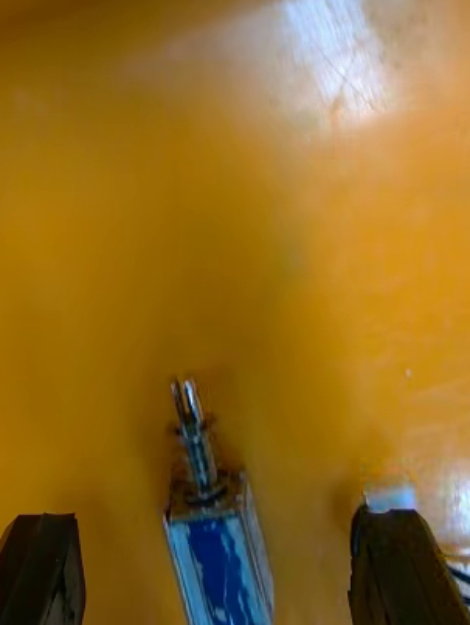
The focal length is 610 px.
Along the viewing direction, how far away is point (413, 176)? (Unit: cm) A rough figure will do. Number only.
11
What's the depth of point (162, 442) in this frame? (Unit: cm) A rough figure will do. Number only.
12
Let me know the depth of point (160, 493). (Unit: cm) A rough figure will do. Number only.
13
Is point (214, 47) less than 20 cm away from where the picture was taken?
Yes
